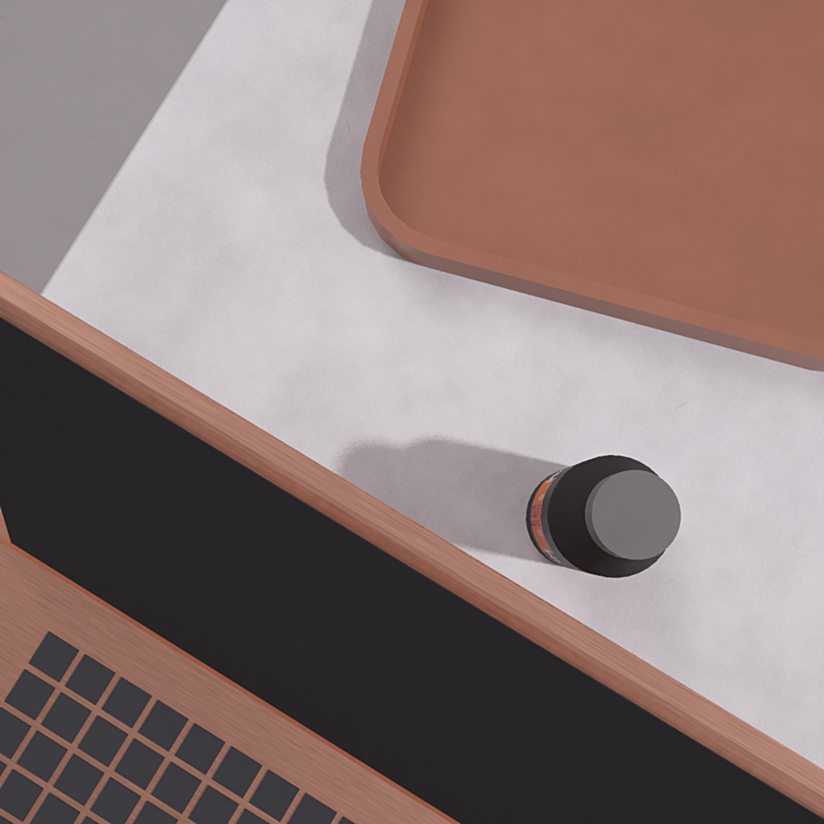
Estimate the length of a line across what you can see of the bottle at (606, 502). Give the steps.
Real size: about 4.5 cm
Edges: (589, 572), (618, 455)
Apparent size = sqrt((618 - 589)^2 + (572 - 455)^2) = 121 px
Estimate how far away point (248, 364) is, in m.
0.464
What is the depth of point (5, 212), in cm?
115.8
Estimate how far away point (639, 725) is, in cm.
26.4
